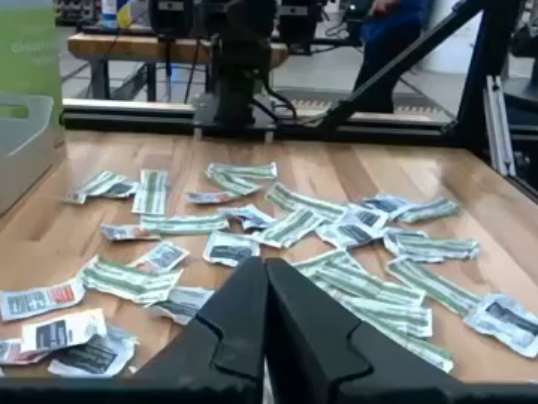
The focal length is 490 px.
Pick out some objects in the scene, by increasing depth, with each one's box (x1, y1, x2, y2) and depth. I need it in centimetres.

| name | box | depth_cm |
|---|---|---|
| green striped packet | [336, 296, 433, 338] | 36.2 |
| green striped packet | [386, 257, 480, 317] | 39.1 |
| green striped packet | [78, 256, 182, 305] | 39.3 |
| green striped packet | [317, 265, 426, 305] | 40.3 |
| green striped packet | [253, 208, 324, 248] | 48.2 |
| green striped packet | [140, 214, 229, 235] | 48.8 |
| green striped packet | [265, 183, 345, 223] | 56.5 |
| green striped packet | [206, 162, 278, 180] | 62.4 |

